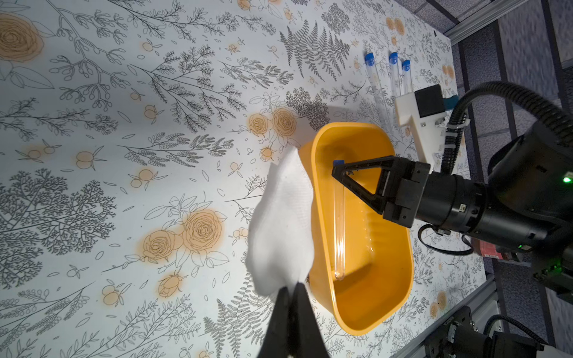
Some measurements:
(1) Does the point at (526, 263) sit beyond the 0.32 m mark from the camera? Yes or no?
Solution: Yes.
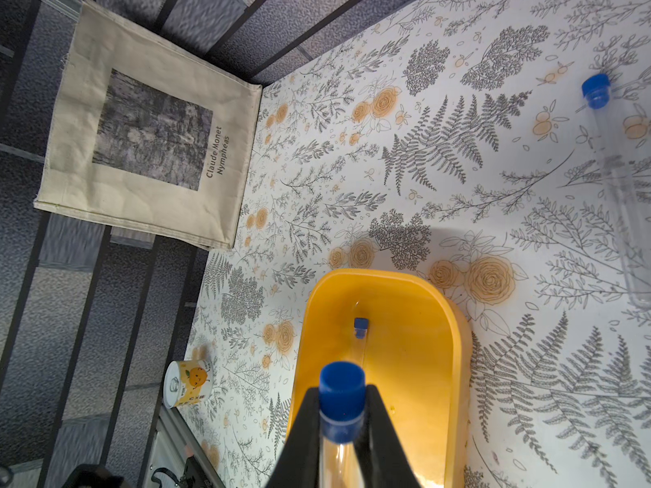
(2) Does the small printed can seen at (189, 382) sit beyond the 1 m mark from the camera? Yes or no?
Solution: No.
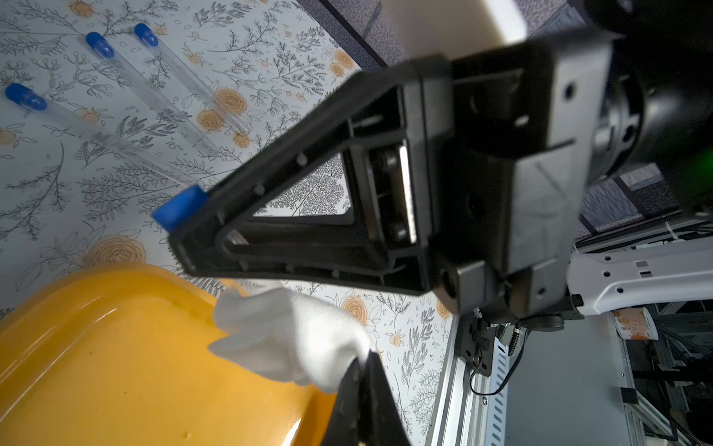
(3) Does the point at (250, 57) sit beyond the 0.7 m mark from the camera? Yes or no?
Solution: No.
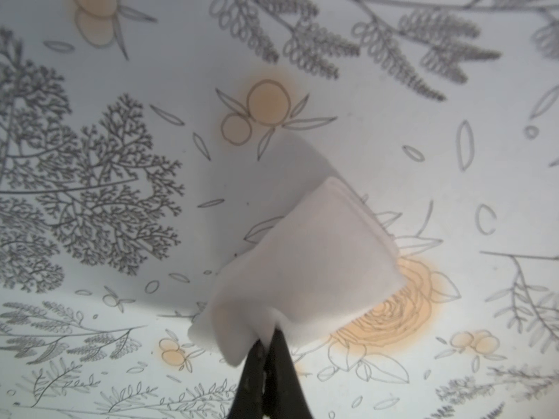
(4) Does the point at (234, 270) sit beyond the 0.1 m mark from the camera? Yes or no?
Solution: No.
